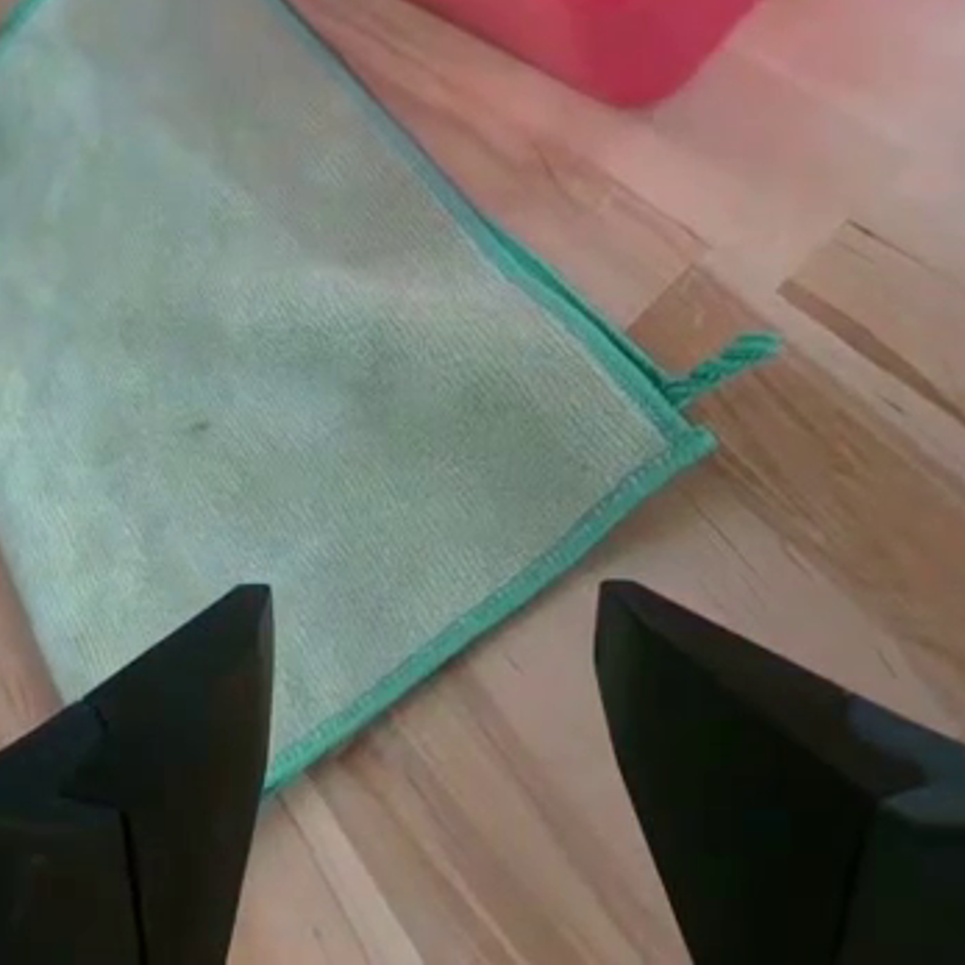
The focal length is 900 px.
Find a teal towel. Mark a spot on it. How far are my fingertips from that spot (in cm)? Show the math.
Where the fingertips would meet: pixel (447, 620), depth ≈ 10.9 cm
Teal towel: pixel (290, 393), depth ≈ 28.7 cm
Forward = object depth - fingertip depth = 28.7 - 10.9 = 17.8 cm
Right of the fingertips ≈ -3.3 cm
Down from the fingertips ≈ -4.2 cm
Total distance = sqrt(forward^2 + right^2 + down^2) = sqrt(17.8^2 + (-3.3)^2 + (-4.2)^2) = 18.6 cm
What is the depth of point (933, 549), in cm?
19.3
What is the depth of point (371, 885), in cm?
23.0
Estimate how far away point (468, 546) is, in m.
0.244
